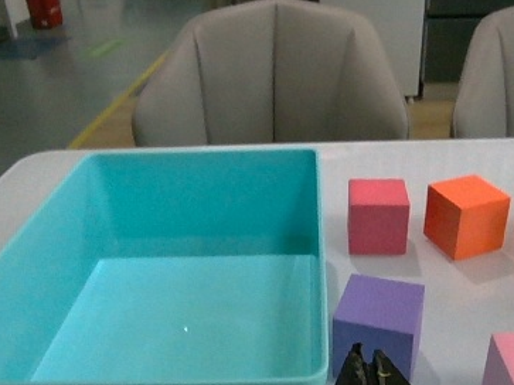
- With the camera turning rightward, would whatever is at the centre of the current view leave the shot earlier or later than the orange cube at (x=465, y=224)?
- Earlier.
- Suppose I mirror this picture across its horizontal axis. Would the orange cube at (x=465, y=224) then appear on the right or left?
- Right.
